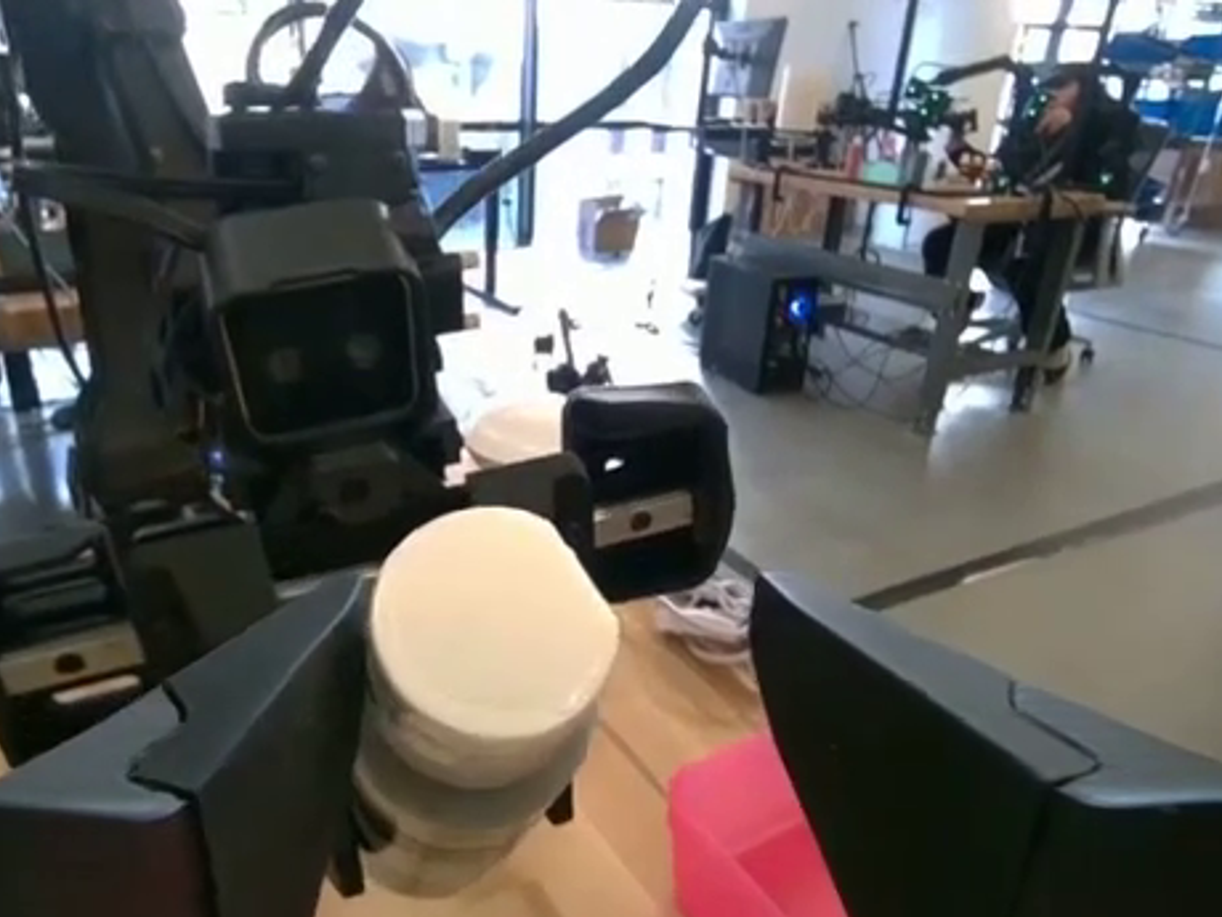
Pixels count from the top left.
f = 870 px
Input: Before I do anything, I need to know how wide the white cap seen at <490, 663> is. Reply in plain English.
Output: About 2.7 cm.
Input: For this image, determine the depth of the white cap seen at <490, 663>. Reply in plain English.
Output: Looks like 9.2 cm.
